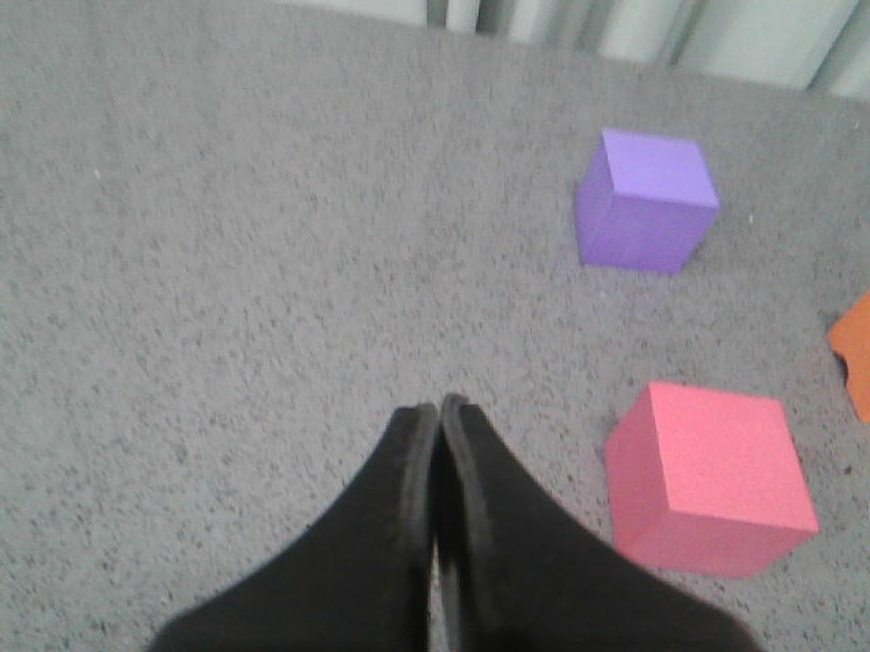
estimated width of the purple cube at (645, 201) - 9.1 centimeters
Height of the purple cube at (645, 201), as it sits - 6.0 centimeters
